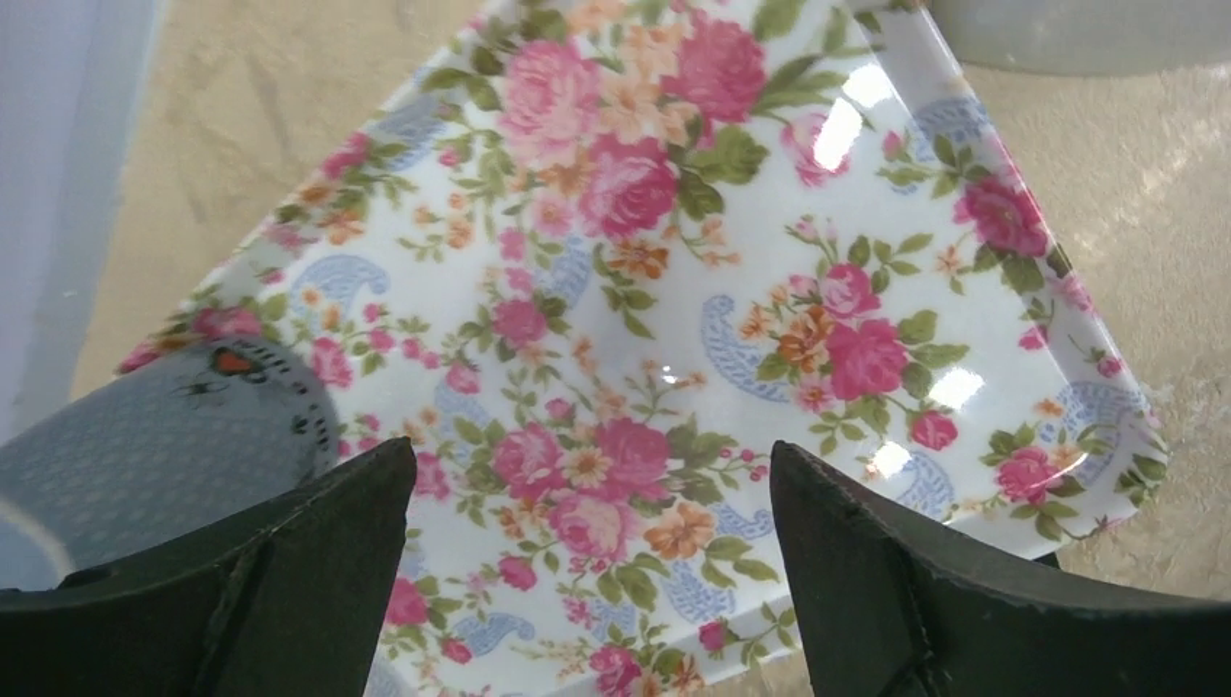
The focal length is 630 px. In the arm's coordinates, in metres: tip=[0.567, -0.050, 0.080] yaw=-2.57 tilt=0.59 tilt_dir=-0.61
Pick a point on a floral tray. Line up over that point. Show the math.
Floral tray: pixel (726, 291)
Spot straight below the gripper: (642, 379)
Offset right in the image ≈ 0.025 m
Offset up in the image ≈ 0.030 m
Image right, in the arm's axes = (cos(yaw), sin(yaw)) = (cos(-2.57), sin(-2.57)) = (-0.841, -0.541)
Image up, in the arm's axes = (-sin(yaw), cos(yaw)) = (0.541, -0.841)
Move = offset right × image right + offset up × image up = 0.025 × (-0.841, -0.541) + 0.030 × (0.541, -0.841) = (-0.005, -0.039) m
Target = tip + move = (0.567, -0.050) + (-0.005, -0.039) = (0.562, -0.089) m
Distance to move = √((-0.005)² + (-0.039)²) = 0.039 m
Lined up before moving (within 0.02 m)? 0.039 ≥ 0.02, so no
